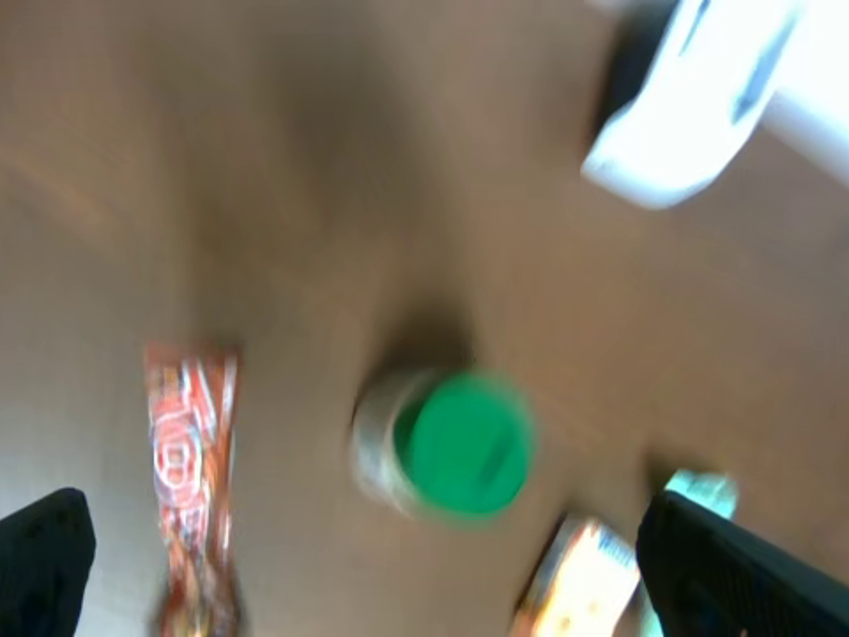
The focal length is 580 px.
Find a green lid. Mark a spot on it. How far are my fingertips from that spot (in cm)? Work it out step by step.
Where the fingertips would meet: at (356, 522), depth: about 9.5 cm
Green lid: at (466, 432), depth: about 27.1 cm
Forward = object depth - fingertip depth = 27.1 - 9.5 = 17.6 cm
Right of the fingertips: about 5.0 cm
Down from the fingertips: about 2.0 cm
Distance = sqrt(forward^2 + right^2 + down^2) = sqrt(17.6^2 + 5.0^2 + 2.0^2) = 18.4 cm
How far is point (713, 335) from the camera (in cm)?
45.5
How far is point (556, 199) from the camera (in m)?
0.417
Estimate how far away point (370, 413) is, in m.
0.332
